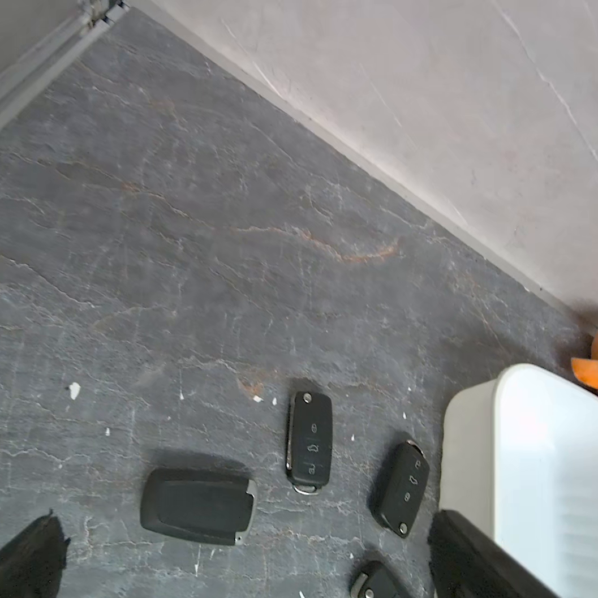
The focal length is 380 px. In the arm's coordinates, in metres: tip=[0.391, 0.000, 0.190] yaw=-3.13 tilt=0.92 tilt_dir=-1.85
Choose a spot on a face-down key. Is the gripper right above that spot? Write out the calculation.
Face-down key: pixel (198, 506)
Going straight down, the gripper lands at: (157, 513)
Gap right in the picture ≈ 0.026 m
Gap up in the picture ≈ 0.004 m
Picture right, in the arm's axes = (cos(yaw), sin(yaw)) = (cos(-3.13), sin(-3.13)) = (-1.000, -0.012)
Picture up, in the arm's axes = (-sin(yaw), cos(yaw)) = (0.012, -1.000)
Move = gap right * picture right + gap up * picture up = 0.026 * (-1.000, -0.012) + 0.004 * (0.012, -1.000) = (-0.026, -0.004) m
New position = tip + move = (0.391, 0.000) + (-0.026, -0.004) = (0.365, -0.004) m
Length of the move = sqrt((-0.026)^2 + (-0.004)^2) = 0.026 m
Lined up (within 0.02 m)? 0.026 >= 0.02, so no
